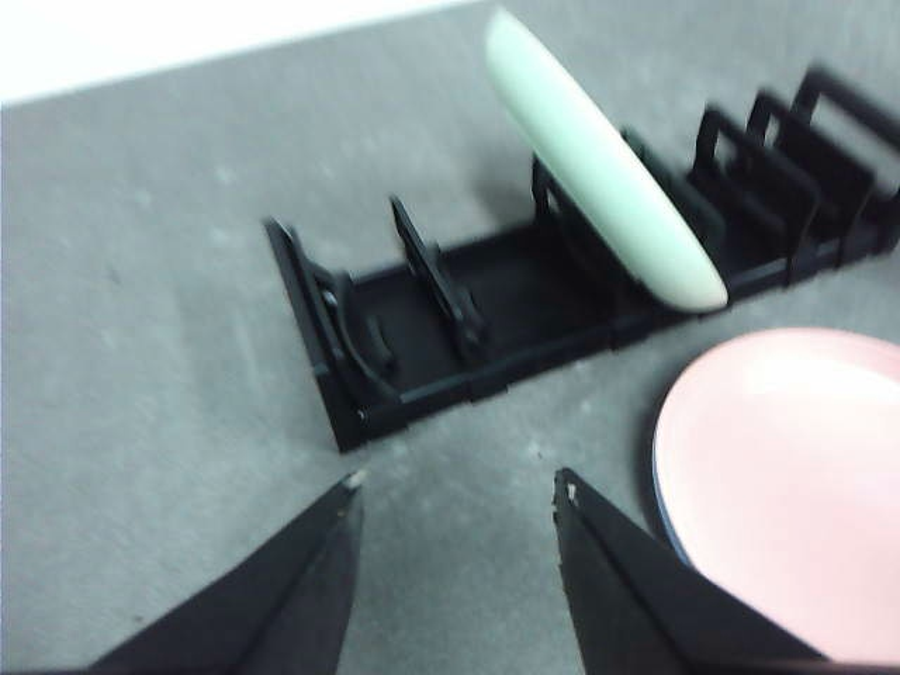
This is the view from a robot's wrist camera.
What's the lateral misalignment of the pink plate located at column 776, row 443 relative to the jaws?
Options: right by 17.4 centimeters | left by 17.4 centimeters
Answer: right by 17.4 centimeters
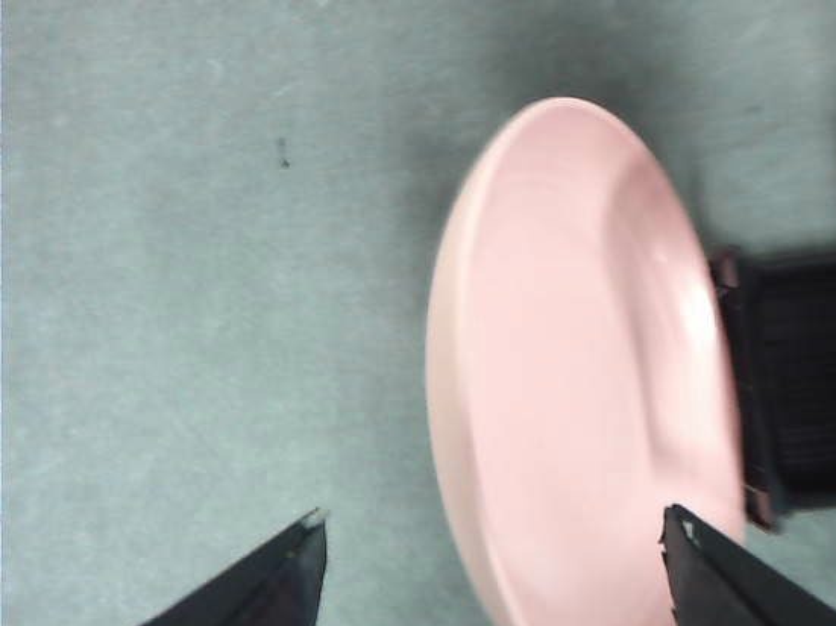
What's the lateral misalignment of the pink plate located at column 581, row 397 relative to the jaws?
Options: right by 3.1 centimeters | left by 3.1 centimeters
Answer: right by 3.1 centimeters
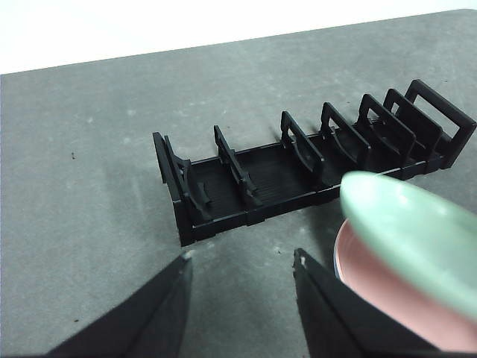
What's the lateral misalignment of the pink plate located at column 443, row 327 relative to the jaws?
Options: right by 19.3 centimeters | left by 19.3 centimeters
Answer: right by 19.3 centimeters
